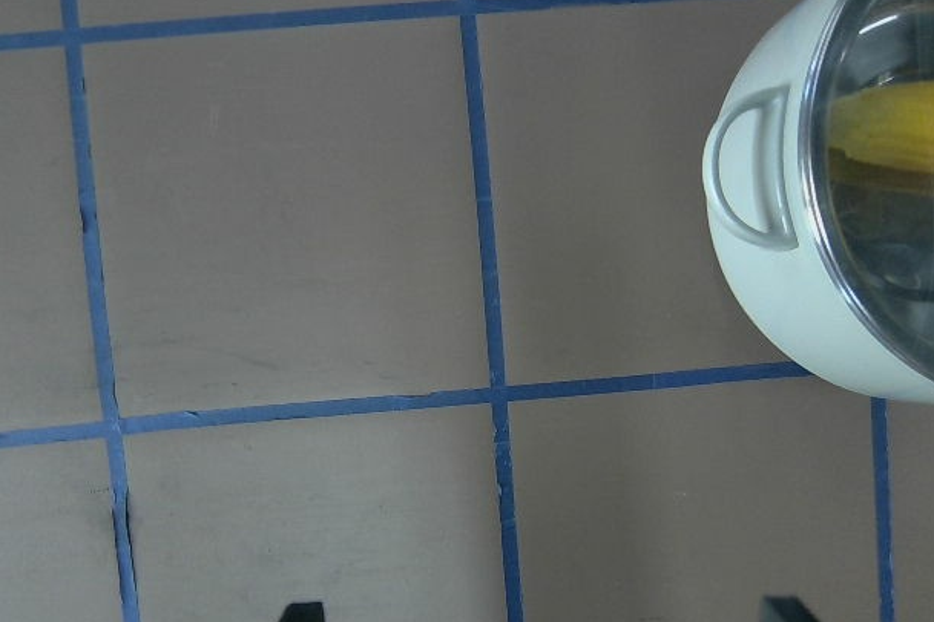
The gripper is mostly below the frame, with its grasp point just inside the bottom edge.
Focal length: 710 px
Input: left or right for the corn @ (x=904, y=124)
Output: right
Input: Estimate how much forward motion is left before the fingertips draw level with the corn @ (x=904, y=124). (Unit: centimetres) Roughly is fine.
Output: 21
